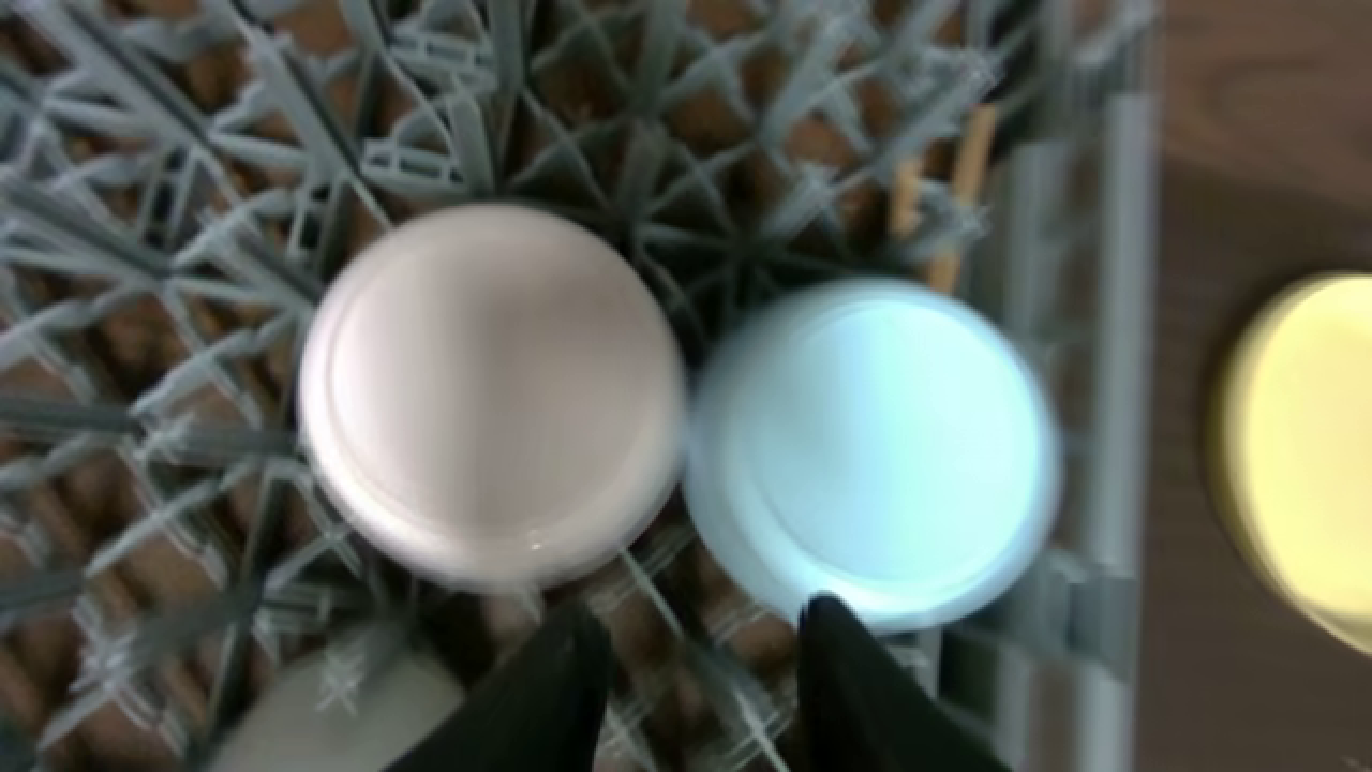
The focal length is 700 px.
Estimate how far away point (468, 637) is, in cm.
25.6
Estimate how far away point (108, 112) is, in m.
0.243
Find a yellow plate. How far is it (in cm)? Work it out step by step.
Location: (1293, 417)
Edge pixels: (1292, 288), (1292, 603)
Size in the image = 603 - 288 = 315 px
Real size: about 15.3 cm
Depth = focal length * real size / size in the image = 700 * 15.3 / 315 = 34.0 cm
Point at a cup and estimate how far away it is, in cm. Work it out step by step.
Location: (494, 393)
Edge pixels: (299, 397), (682, 397)
Size in the image = 682 - 299 = 383 px
Real size: about 10.0 cm
Depth = focal length * real size / size in the image = 700 * 10.0 / 383 = 18.3 cm
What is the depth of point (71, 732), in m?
0.227
